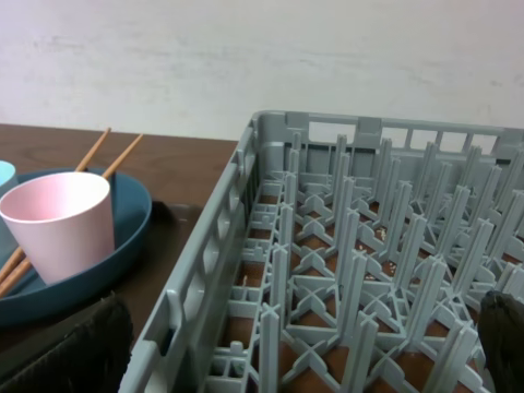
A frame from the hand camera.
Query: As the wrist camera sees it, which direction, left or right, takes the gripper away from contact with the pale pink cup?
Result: right
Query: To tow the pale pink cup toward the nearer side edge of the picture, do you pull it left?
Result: yes
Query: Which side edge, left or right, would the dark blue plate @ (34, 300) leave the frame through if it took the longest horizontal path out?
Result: right
